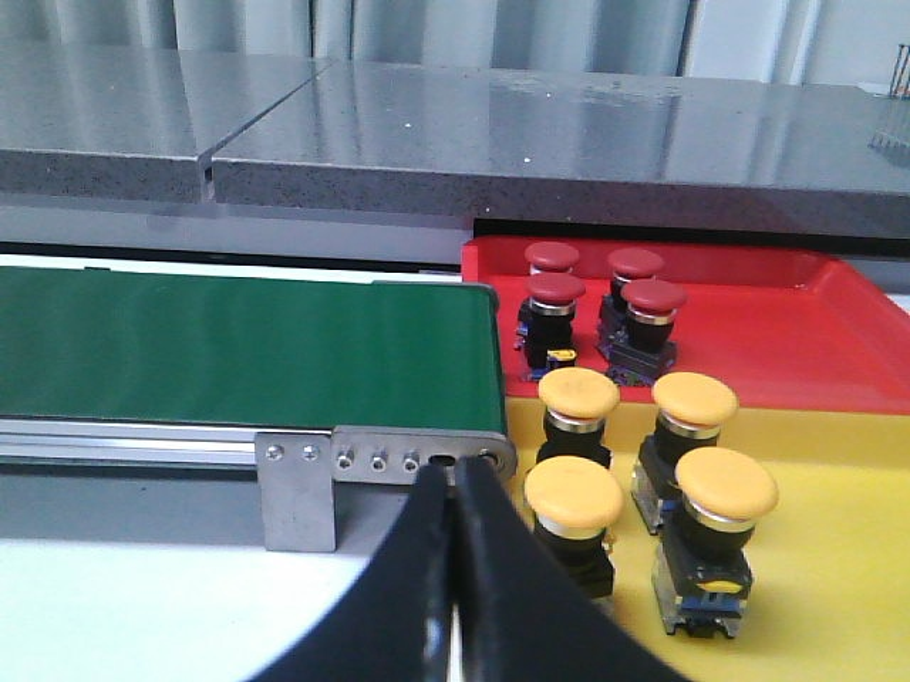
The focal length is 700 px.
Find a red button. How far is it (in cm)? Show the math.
Pixel: (548, 287)
Opposite edges: (528, 289), (585, 289)
Apparent span = 585 - 528 = 57 px
Real span ≈ 3.5 cm
Depth = focal length · real span / apparent span = 700 · 3.5 / 57 = 43.0 cm
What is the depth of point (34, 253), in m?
0.628
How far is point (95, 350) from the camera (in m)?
0.355
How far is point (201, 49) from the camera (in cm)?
114.0
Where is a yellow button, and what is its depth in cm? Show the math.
Pixel: (573, 391)
Opposite edges: (540, 385), (618, 400)
Apparent span = √((618 - 540)² + (400 - 385)²) = 79 px
Real span ≈ 3.6 cm
Depth = focal length · real span / apparent span = 700 · 3.6 / 79 = 31.9 cm
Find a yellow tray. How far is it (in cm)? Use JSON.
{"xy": [829, 554], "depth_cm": 34.4}
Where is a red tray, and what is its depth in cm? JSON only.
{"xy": [788, 326], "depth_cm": 55.8}
